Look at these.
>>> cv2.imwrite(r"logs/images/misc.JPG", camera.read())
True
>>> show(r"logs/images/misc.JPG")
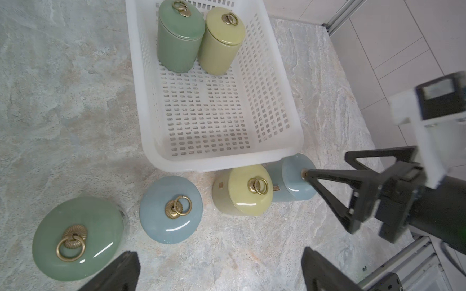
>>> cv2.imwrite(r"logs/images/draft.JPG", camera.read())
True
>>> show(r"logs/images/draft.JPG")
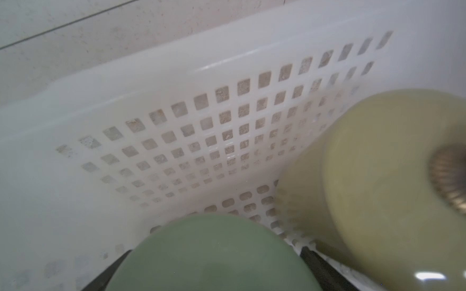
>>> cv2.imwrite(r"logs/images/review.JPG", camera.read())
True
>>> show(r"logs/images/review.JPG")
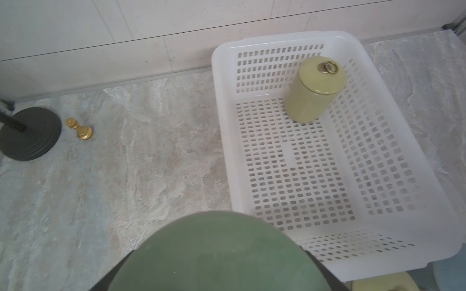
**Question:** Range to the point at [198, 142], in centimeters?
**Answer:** 35.0 cm.

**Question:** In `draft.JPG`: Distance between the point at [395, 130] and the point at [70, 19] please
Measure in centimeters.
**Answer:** 23.5 cm.

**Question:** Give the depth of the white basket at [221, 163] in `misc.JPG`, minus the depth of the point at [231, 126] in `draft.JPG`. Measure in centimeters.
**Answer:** 15.4 cm.

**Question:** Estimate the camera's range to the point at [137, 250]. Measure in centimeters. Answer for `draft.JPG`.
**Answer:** 6.4 cm.

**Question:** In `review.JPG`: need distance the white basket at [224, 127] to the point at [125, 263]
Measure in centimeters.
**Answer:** 20.4 cm.

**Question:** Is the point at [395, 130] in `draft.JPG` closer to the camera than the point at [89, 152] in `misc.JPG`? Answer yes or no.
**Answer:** Yes.

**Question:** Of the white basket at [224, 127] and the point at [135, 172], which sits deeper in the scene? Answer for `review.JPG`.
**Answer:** The point at [135, 172].

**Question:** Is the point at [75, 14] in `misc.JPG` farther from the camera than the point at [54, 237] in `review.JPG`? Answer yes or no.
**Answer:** Yes.

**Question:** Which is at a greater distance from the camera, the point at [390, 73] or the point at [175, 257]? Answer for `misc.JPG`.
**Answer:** The point at [390, 73].

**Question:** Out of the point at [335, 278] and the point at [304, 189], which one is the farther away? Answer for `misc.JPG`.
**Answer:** The point at [304, 189].

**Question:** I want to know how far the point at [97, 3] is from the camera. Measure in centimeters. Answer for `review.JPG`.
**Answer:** 29.6 cm.

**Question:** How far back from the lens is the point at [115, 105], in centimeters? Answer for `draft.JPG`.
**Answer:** 6.5 cm.

